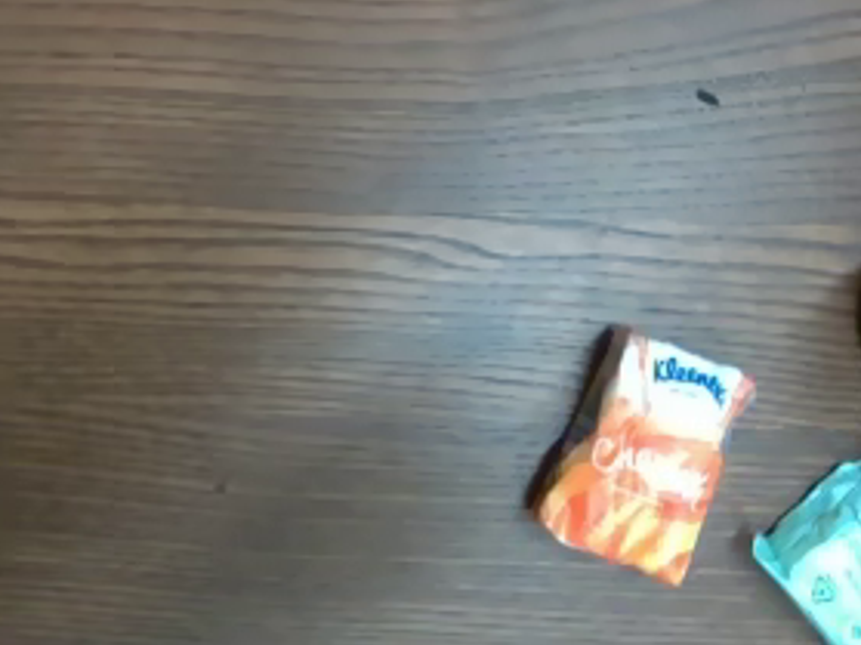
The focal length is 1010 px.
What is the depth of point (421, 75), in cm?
35.3
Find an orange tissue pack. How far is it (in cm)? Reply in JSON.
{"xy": [634, 464], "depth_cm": 32.6}
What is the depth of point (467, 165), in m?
0.354
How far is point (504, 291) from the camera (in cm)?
35.5
